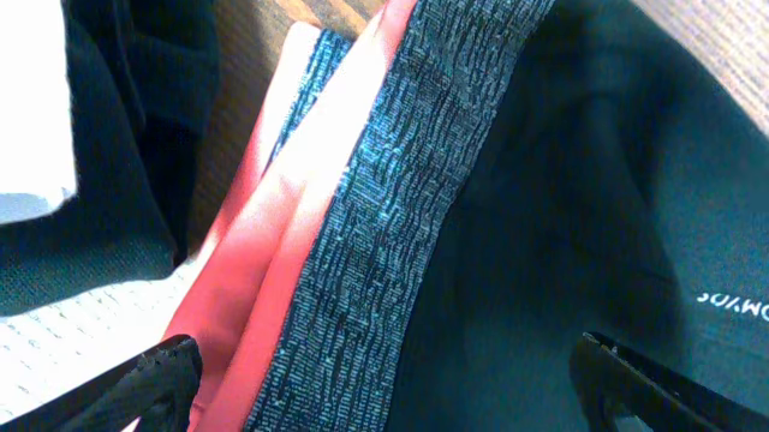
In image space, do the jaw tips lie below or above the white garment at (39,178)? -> below
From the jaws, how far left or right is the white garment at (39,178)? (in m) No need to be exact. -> 0.05 to the left
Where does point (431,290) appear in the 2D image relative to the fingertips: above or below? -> above
